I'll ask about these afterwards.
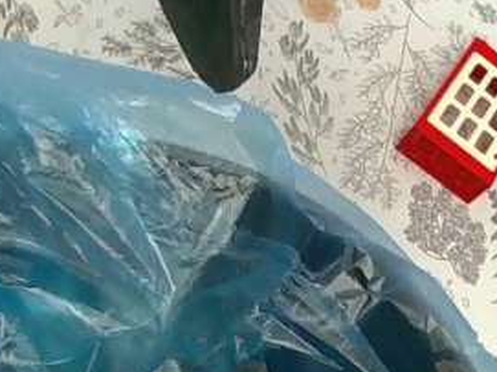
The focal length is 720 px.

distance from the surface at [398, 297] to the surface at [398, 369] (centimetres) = 1.6
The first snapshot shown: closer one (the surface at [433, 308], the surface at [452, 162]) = surface at [433, 308]
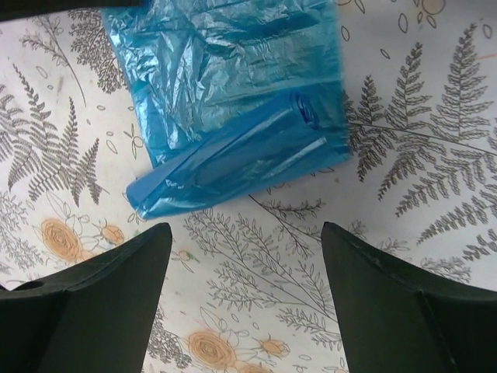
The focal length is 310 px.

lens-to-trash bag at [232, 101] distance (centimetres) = 15.2
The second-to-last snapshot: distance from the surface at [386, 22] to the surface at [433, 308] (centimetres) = 39.8
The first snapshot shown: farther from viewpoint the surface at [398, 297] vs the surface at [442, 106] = surface at [442, 106]
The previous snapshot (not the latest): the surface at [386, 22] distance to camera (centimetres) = 52.6
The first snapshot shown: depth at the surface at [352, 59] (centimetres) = 50.7
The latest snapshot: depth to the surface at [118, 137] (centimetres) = 18.4
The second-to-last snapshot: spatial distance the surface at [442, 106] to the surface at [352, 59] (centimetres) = 7.6
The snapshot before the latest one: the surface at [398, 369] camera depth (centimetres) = 14.9
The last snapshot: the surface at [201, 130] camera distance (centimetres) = 16.2
